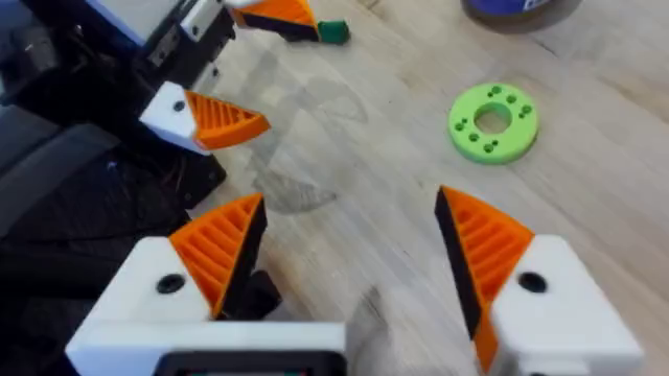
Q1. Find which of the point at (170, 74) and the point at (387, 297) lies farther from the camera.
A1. the point at (387, 297)

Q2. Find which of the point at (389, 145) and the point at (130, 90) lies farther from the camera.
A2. the point at (389, 145)

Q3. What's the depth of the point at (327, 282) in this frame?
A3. approx. 0.417 m

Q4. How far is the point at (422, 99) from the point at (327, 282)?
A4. approx. 0.240 m

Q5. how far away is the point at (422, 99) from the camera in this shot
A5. approx. 0.456 m

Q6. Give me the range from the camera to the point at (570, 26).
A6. approx. 0.435 m

